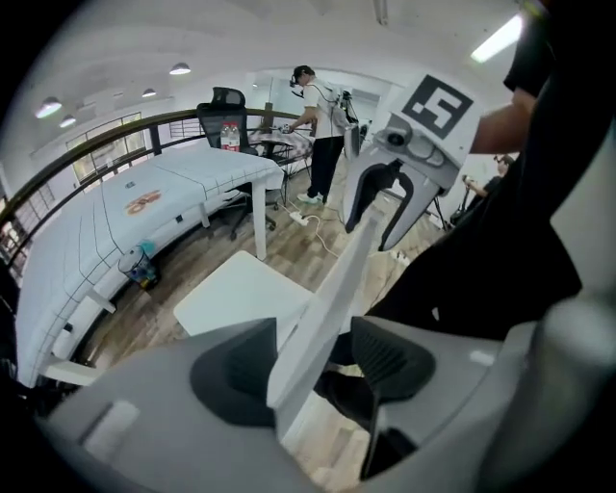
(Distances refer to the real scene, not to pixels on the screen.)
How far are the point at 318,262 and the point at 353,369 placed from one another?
2.661 feet

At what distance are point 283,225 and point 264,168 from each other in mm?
851

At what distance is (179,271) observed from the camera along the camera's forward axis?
34.11 inches

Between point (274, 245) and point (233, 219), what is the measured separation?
55.9cm

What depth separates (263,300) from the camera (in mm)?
501

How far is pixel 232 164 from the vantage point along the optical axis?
0.517m

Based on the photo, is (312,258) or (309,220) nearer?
(312,258)

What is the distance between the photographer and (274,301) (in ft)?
1.671

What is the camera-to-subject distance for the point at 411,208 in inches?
5.28

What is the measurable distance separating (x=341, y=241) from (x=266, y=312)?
1.103 meters

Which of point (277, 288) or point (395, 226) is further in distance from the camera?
point (277, 288)

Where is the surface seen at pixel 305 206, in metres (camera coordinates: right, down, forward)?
(-0.068, -0.495, 1.755)

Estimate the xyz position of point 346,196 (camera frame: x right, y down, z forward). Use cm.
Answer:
(4.4, -6.1, 17.1)

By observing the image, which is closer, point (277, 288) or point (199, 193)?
point (199, 193)

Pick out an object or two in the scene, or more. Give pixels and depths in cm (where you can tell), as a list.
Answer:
- railing (106, 139)
- long worktop (192, 168): 44.4 cm

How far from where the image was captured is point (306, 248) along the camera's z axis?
127.5 cm

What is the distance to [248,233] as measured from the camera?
4.165 ft

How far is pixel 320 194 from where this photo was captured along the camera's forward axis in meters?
1.801
